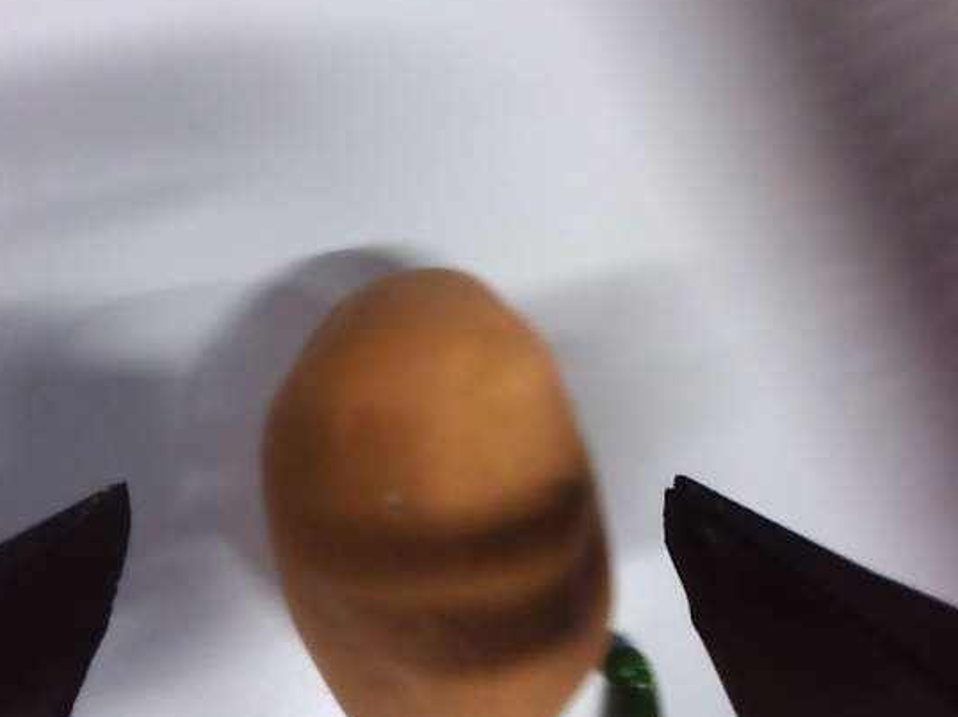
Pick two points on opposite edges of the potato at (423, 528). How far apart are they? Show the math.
Physical size: about 6.0 cm
Endpoints: (278, 579), (591, 470)
Apparent size = sqrt((591 - 278)^2 + (579 - 470)^2) = 331 px
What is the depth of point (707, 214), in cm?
22.3
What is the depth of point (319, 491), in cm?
13.3
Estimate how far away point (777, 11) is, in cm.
23.5
